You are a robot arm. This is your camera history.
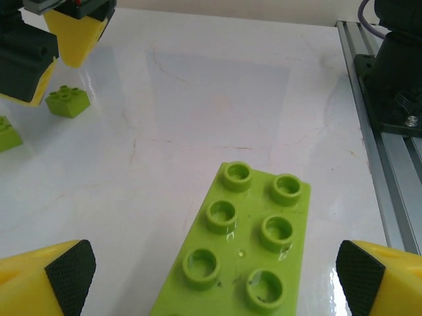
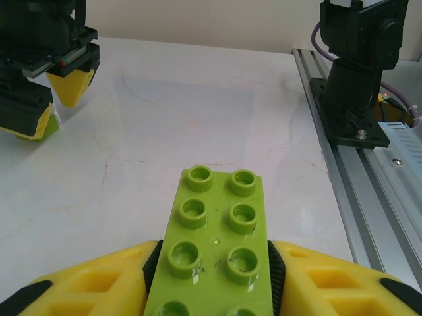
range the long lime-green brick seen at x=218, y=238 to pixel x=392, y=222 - 21.4 cm
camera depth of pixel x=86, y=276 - 6.8 cm
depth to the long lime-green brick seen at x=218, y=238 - 8.1 cm
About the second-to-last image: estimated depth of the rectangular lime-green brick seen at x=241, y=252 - 7.1 cm
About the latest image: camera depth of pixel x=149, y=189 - 23.9 cm
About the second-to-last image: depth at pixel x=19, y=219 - 19.7 cm
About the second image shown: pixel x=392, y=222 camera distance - 22.4 cm
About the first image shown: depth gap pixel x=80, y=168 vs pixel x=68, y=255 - 15.8 cm
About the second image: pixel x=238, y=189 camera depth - 9.5 cm
